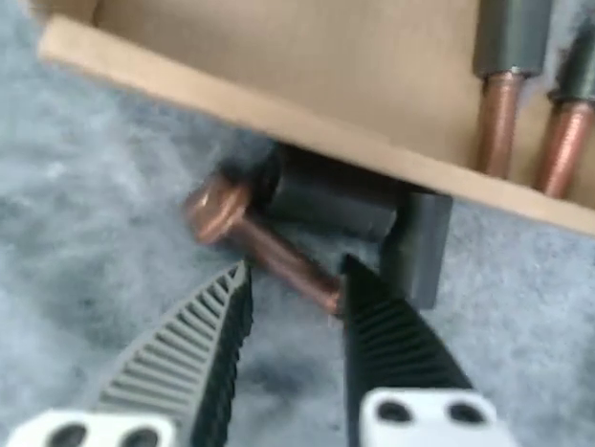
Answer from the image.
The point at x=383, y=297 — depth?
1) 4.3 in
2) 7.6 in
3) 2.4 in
1) 4.3 in
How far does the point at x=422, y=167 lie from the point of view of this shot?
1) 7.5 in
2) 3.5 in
2) 3.5 in
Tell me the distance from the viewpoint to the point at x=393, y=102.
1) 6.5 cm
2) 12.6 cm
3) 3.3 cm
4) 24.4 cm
2) 12.6 cm
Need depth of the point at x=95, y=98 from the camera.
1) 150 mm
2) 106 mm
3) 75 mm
2) 106 mm
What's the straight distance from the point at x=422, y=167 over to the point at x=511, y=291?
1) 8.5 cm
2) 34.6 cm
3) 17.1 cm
1) 8.5 cm
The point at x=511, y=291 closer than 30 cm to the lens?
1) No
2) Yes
2) Yes
